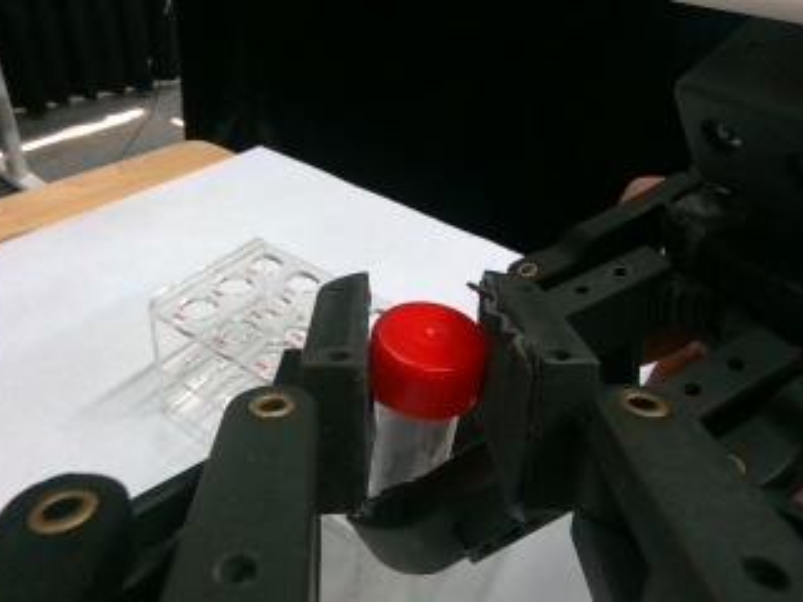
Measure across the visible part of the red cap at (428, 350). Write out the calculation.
Real size: about 2.1 cm
Opposite edges: (417, 418), (436, 304)
Apparent size = sqrt((436 - 417)^2 + (418 - 304)^2) = 116 px
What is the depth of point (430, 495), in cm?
11.1
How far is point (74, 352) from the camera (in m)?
0.316
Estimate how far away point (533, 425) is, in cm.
7.5
